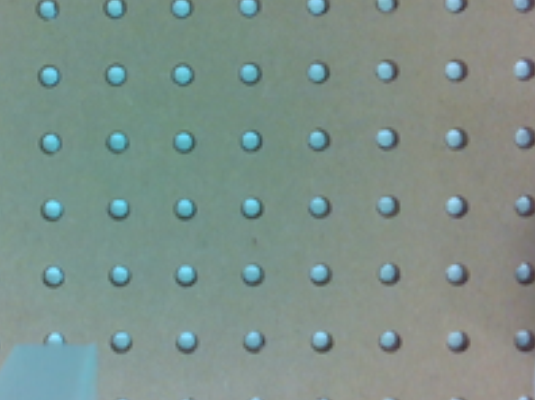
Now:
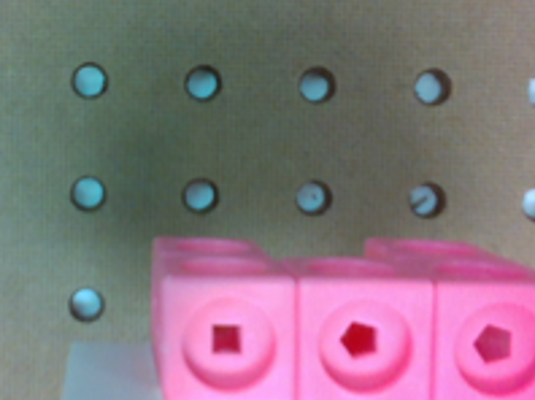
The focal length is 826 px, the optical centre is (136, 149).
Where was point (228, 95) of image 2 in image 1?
out of view
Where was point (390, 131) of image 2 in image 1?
out of view
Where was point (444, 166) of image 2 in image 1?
out of view
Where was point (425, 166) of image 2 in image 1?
out of view
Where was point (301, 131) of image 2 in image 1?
out of view
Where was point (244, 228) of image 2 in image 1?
out of view
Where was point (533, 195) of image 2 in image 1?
out of view
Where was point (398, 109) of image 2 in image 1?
out of view
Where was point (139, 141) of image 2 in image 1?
out of view
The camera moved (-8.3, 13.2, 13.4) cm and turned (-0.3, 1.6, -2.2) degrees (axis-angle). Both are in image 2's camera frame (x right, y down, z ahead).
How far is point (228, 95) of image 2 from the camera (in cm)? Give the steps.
Same point in image 1: out of view, so can't triangulate
Depth ≈ 17.8 cm
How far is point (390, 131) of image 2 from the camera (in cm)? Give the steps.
Same point in image 1: out of view, so can't triangulate
Depth ≈ 18.0 cm
